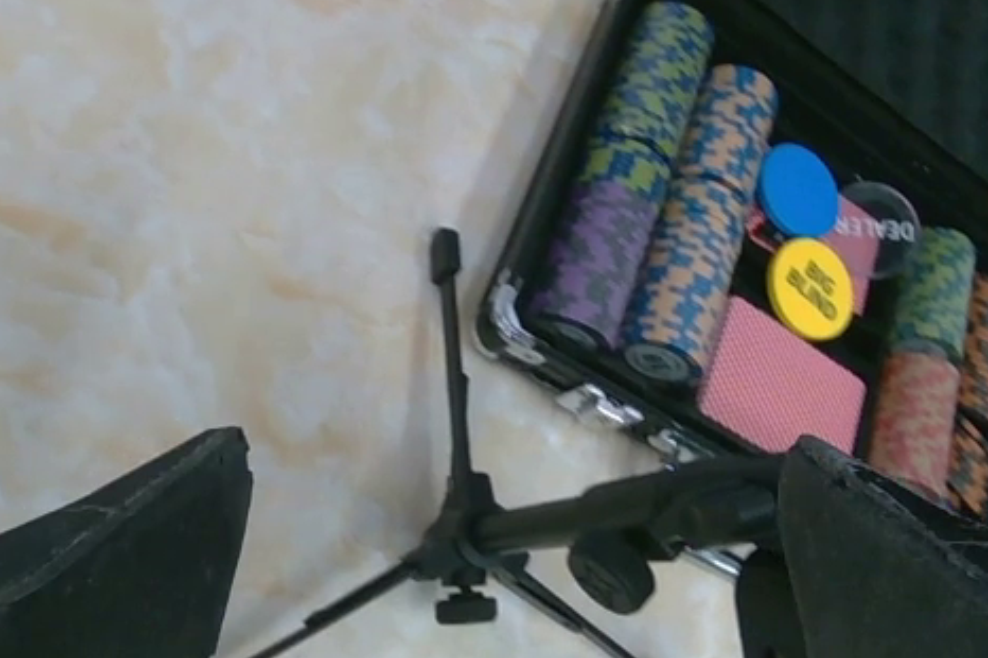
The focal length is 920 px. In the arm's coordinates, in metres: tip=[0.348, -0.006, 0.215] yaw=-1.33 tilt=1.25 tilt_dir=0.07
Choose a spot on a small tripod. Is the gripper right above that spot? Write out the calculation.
Small tripod: pixel (461, 557)
Spot straight below the gripper: (236, 565)
Error right in the image ~ 0.066 m
Error up in the image ~ 0.003 m
Image right, in the arm's axes = (cos(yaw), sin(yaw)) = (cos(-1.33), sin(-1.33)) = (0.238, -0.971)
Image up, in the arm's axes = (-sin(yaw), cos(yaw)) = (0.971, 0.238)
Move = error right * image right + error up * image up = 0.066 * (0.238, -0.971) + 0.003 * (0.971, 0.238) = (0.019, -0.063) m
Target = tip + move = (0.348, -0.006) + (0.019, -0.063) = (0.367, -0.069) m
Length of the move = sqrt(0.019**2 + (-0.063)**2) = 0.066 m
Lined up (within 0.02 m)? 0.066 >= 0.02, so no
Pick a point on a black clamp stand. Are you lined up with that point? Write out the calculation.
Black clamp stand: pixel (704, 504)
Spot straight below the gripper: (236, 565)
Error right in the image ~ 0.062 m
Error up in the image ~ 0.002 m
Image right, in the arm's axes = (cos(yaw), sin(yaw)) = (cos(-1.33), sin(-1.33)) = (0.238, -0.971)
Image up, in the arm's axes = (-sin(yaw), cos(yaw)) = (0.971, 0.238)
Move = error right * image right + error up * image up = 0.062 * (0.238, -0.971) + 0.002 * (0.971, 0.238) = (0.017, -0.060) m
Target = tip + move = (0.348, -0.006) + (0.017, -0.060) = (0.365, -0.066) m
Length of the move = sqrt(0.017**2 + (-0.060)**2) = 0.062 m
Lined up (within 0.02 m)? 0.062 >= 0.02, so no
